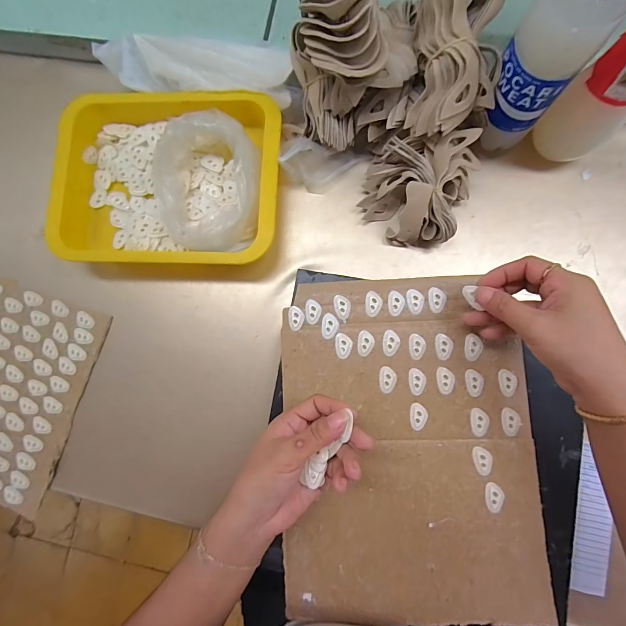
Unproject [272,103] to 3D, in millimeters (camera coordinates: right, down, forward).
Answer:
(-44, -230, 358)

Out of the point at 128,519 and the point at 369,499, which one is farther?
the point at 128,519

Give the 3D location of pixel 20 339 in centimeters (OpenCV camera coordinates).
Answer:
(-35.0, 3.2, 39.1)

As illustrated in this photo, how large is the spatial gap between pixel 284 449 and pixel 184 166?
0.328m

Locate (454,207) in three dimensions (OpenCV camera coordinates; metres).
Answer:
(0.161, -0.120, 0.373)

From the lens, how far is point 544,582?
11.76 inches

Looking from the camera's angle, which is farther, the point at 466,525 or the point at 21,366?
the point at 21,366

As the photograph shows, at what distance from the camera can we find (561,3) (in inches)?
9.16

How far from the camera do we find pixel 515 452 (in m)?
0.313

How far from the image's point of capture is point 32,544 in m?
1.076

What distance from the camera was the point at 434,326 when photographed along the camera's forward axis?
333 mm

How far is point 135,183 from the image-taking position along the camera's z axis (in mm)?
395

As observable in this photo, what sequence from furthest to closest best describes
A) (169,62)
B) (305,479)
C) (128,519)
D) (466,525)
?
(128,519) > (169,62) > (466,525) > (305,479)

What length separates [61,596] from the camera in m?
1.035

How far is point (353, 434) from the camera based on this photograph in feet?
0.877

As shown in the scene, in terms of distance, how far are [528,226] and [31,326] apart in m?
0.592

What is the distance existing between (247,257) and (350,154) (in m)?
0.178

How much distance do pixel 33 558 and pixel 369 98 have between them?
1.597m

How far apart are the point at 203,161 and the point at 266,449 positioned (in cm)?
32.9

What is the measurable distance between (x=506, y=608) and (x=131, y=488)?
0.389m

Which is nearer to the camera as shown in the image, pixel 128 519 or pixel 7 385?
pixel 7 385

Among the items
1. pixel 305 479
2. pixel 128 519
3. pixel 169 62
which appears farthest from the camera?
pixel 128 519

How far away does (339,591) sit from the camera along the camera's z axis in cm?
31.4
